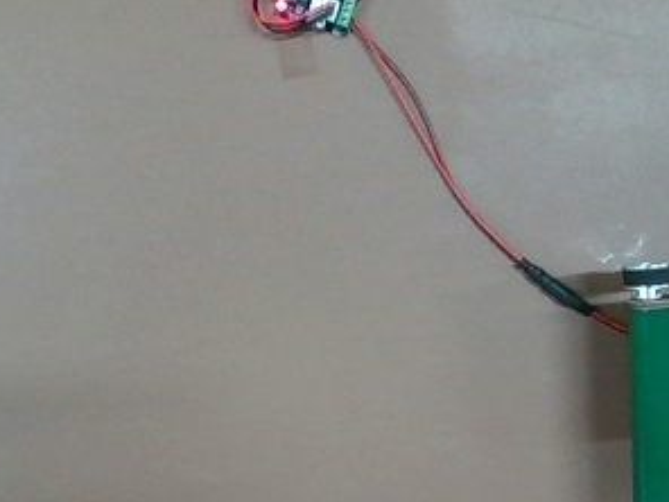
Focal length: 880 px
**Question:** Is distance camera to point 624,7 smaller than 100 centimeters?
Options: Yes | No
**Answer:** Yes

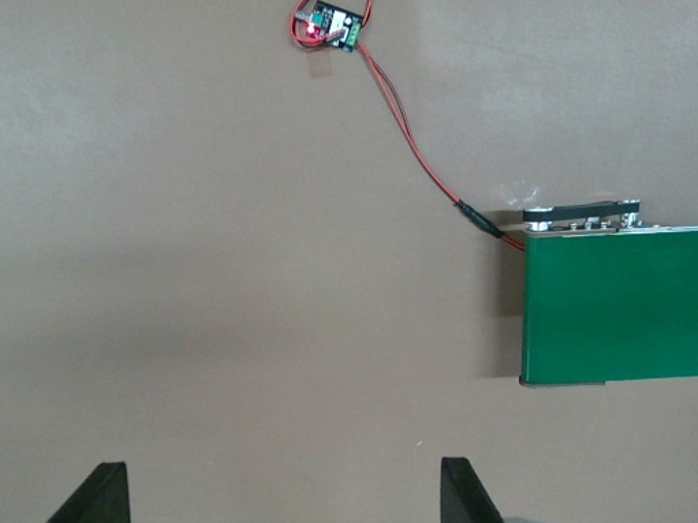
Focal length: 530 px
**Question:** Is distance camera to point 305,272 smaller than 30 centimeters?
Options: Yes | No
**Answer:** No

